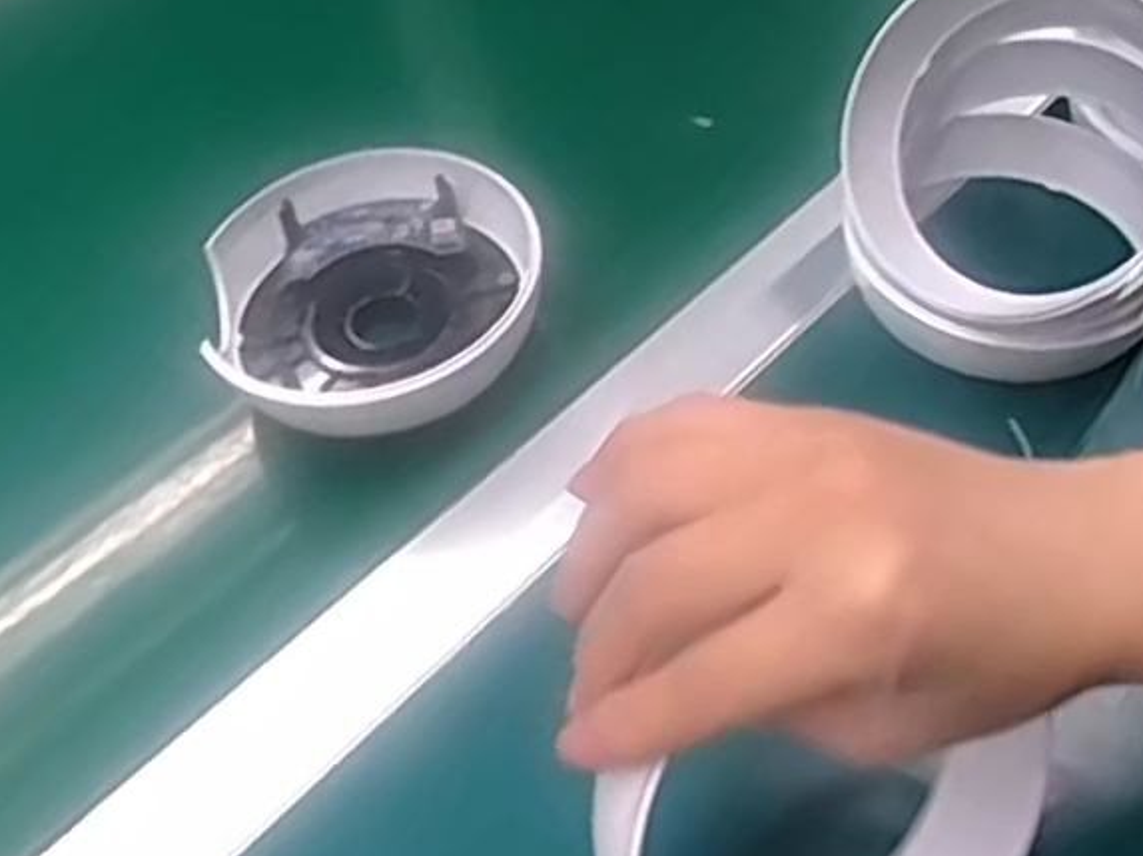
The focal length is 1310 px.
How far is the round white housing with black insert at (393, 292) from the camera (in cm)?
47.4
